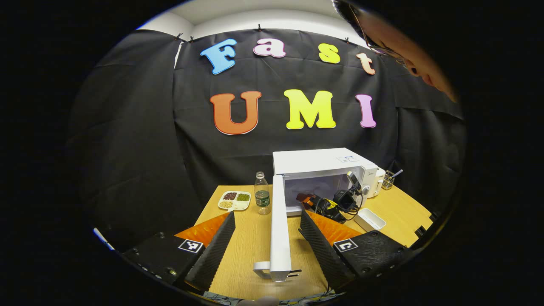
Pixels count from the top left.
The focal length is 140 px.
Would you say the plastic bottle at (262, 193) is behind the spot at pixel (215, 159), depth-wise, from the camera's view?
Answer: no
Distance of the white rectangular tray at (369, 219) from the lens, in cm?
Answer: around 37.9cm
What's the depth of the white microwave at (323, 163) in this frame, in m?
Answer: around 0.449m
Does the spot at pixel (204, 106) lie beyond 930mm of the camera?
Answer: no
